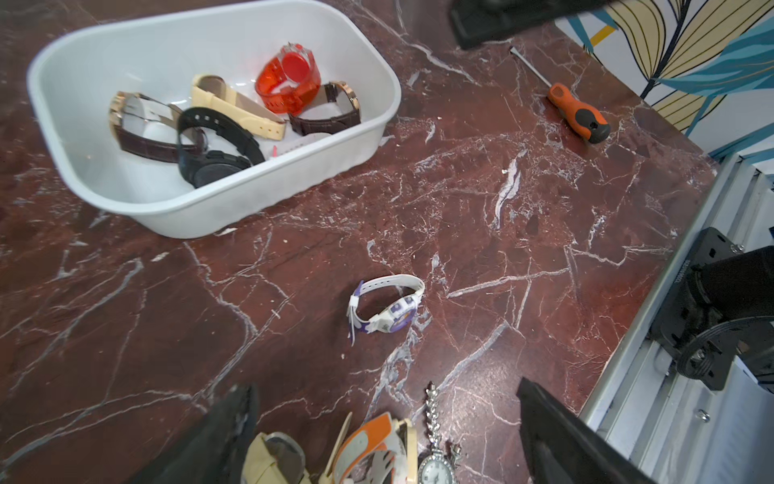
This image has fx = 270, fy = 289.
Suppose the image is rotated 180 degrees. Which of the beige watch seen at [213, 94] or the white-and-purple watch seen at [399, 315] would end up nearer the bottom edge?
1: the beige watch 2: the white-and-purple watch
1
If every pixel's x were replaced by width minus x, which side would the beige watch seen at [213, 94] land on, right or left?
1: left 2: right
2
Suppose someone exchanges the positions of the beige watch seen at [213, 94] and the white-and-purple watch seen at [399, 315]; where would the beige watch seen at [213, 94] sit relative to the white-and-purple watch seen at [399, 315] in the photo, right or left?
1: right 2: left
1
